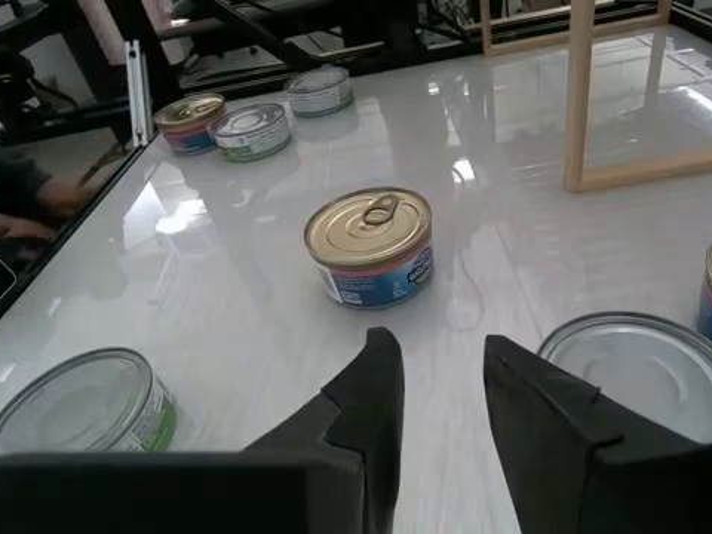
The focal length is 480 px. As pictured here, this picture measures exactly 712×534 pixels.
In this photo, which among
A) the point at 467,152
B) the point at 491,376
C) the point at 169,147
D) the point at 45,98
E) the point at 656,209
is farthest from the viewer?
the point at 45,98

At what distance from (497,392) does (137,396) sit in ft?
0.735

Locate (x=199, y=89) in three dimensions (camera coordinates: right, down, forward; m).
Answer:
(-0.239, -0.272, 0.760)

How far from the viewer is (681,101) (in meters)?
0.450

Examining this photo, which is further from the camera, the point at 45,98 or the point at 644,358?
the point at 45,98

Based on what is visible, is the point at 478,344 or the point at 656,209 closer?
the point at 478,344

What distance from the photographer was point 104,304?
397 millimetres

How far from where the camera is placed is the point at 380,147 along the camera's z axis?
0.513 metres

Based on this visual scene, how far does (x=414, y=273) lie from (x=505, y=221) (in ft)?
0.334

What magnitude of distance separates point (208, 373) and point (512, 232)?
0.233m

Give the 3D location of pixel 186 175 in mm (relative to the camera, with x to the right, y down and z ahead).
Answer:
(-193, -104, 567)

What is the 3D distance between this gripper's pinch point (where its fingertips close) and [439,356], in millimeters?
174

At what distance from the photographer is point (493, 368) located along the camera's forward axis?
9.4 cm

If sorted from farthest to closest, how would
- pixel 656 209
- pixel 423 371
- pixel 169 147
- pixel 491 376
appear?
pixel 169 147, pixel 656 209, pixel 423 371, pixel 491 376

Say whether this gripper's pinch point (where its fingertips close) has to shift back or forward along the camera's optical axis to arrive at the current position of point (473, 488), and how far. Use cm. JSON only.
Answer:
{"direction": "forward", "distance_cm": 10.5}

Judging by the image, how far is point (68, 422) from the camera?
0.839 ft

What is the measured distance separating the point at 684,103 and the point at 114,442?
546 millimetres

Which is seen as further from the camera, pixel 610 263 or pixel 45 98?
pixel 45 98

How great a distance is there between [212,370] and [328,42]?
662mm

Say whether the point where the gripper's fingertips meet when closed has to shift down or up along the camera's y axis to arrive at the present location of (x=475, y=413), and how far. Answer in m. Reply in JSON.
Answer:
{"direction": "down", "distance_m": 0.056}

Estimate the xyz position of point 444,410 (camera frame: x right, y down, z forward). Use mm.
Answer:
(47, 75, 249)

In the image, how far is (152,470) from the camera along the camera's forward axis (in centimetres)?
3.7

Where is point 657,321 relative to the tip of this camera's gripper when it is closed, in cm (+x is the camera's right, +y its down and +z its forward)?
(12.3, 0.7, 10.8)

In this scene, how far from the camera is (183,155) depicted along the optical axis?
0.619 metres

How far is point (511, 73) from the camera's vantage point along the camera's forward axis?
0.604 meters

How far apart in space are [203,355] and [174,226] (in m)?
0.195

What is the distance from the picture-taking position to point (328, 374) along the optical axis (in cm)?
28.5
